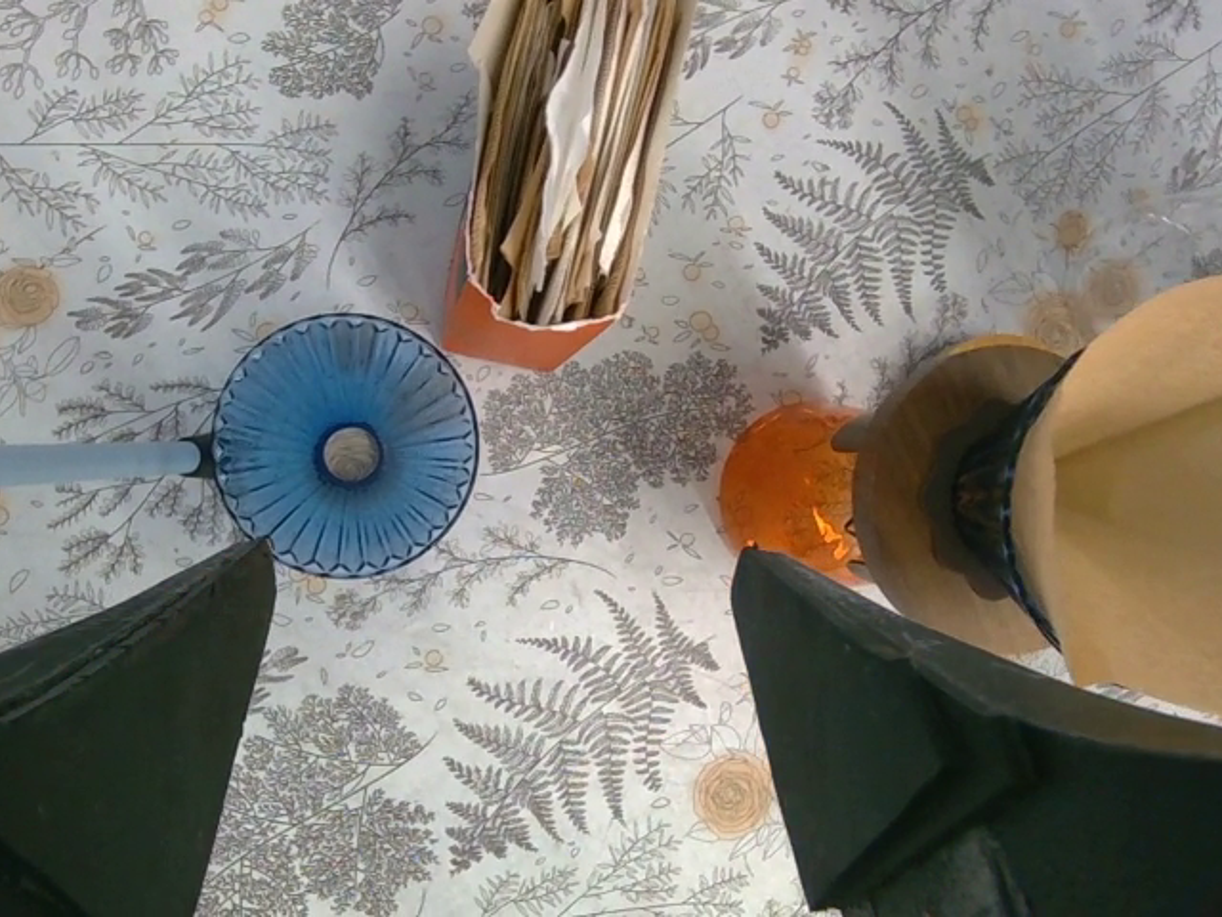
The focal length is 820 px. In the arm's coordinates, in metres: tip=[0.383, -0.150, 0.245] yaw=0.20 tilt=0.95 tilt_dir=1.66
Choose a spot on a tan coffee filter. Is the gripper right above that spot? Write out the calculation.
Tan coffee filter: at (1167, 488)
Going straight down, the gripper lands at: (437, 542)
Offset right in the image ~ 0.202 m
Offset up in the image ~ 0.018 m
Image right, in the arm's axes = (cos(yaw), sin(yaw)) = (cos(0.20), sin(0.20)) = (0.980, 0.199)
Image up, in the arm's axes = (-sin(yaw), cos(yaw)) = (-0.199, 0.980)
Move = offset right * image right + offset up * image up = 0.202 * (0.980, 0.199) + 0.018 * (-0.199, 0.980) = (0.194, 0.058) m
New position = tip + move = (0.383, -0.150) + (0.194, 0.058) = (0.577, -0.092) m
Distance to move = sqrt(0.194**2 + 0.058**2) = 0.202 m
Lined up (within 0.02 m)? 0.202 >= 0.02, so no
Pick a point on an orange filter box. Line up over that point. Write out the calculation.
Orange filter box: at (520, 335)
Going straight down, the gripper lands at: (437, 542)
Offset right in the image ~ 0.023 m
Offset up in the image ~ 0.074 m
Image right, in the arm's axes = (cos(yaw), sin(yaw)) = (cos(0.20), sin(0.20)) = (0.980, 0.199)
Image up, in the arm's axes = (-sin(yaw), cos(yaw)) = (-0.199, 0.980)
Move = offset right * image right + offset up * image up = 0.023 * (0.980, 0.199) + 0.074 * (-0.199, 0.980) = (0.008, 0.077) m
New position = tip + move = (0.383, -0.150) + (0.008, 0.077) = (0.391, -0.073) m
Distance to move = sqrt(0.008**2 + 0.077**2) = 0.077 m
Lined up before moving (within 0.02 m)? 0.077 >= 0.02, so no
